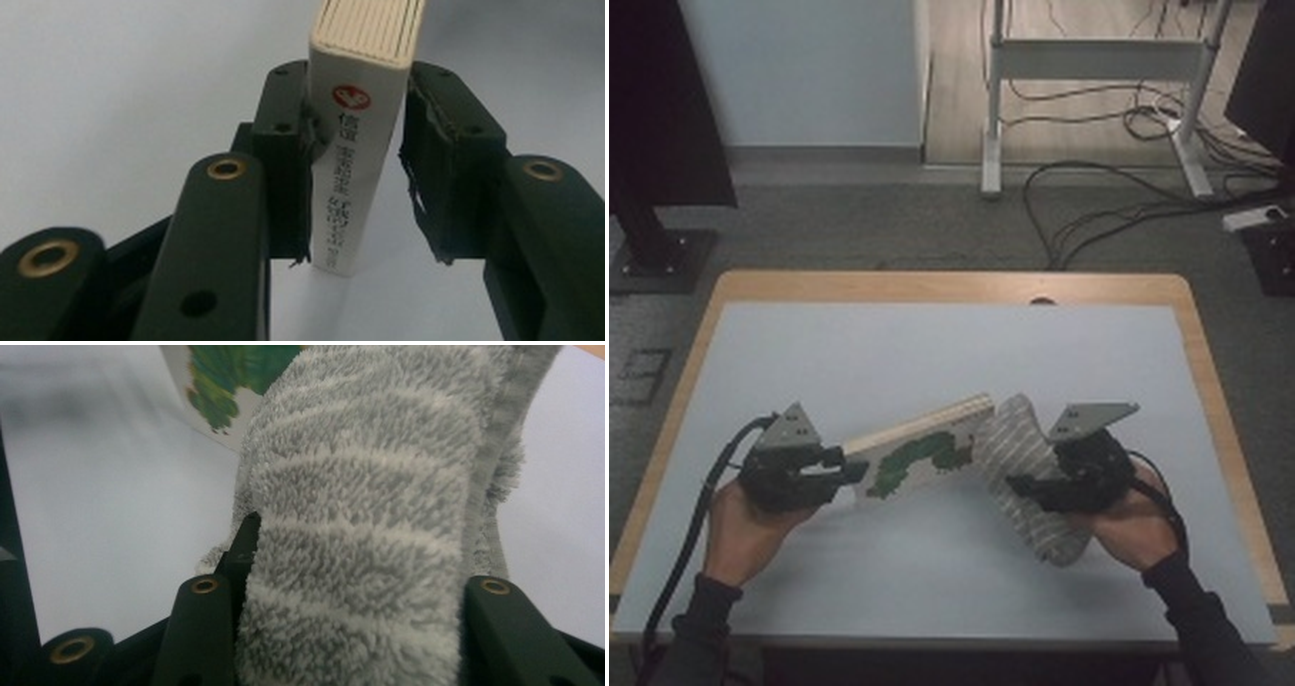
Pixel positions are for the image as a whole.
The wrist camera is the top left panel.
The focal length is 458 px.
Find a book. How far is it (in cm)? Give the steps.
Position in the image: (379, 56)
Edges: (308, 44), (411, 68)
Span in the image = √((411 − 308)² + (68 − 44)²) = 106 px
True span ≈ 1.8 cm
Depth = focal length × true span ÷ span in the image = 458 × 1.8 ÷ 106 = 7.8 cm
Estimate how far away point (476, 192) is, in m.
0.082
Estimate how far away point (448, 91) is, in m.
0.097
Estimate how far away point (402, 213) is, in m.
0.190
